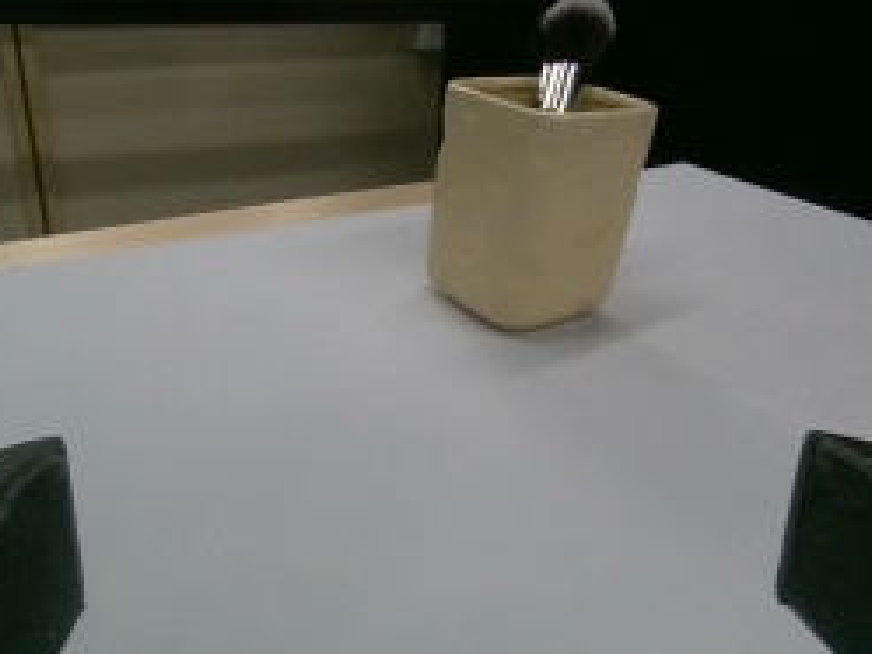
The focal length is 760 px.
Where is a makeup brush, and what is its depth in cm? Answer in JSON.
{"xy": [562, 75], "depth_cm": 39.1}
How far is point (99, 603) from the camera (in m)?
0.224
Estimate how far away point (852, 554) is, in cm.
8.2
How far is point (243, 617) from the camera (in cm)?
22.4
